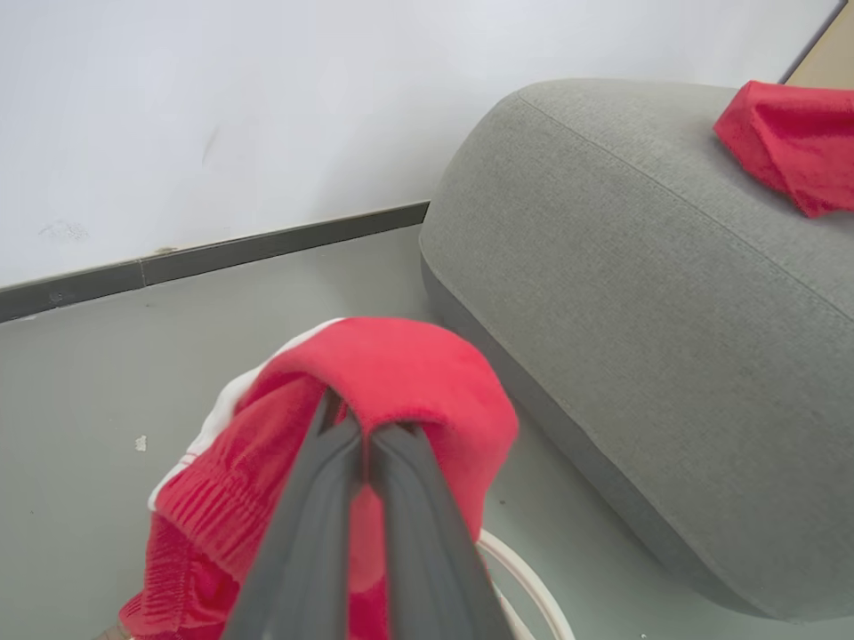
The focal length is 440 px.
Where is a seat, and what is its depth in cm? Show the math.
Pixel: (648, 292)
Endpoints: (596, 491), (826, 217)
Span in the image = √((826 - 596)² + (491 - 217)²) = 358 px
Actual span ≈ 30.6 cm
Depth = focal length × actual span / span in the image = 440 × 30.6 / 358 = 37.6 cm
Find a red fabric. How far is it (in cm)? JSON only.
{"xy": [373, 381], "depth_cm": 8.4}
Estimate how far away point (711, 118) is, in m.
0.388
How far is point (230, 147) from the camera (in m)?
0.514
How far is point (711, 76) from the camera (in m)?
1.021
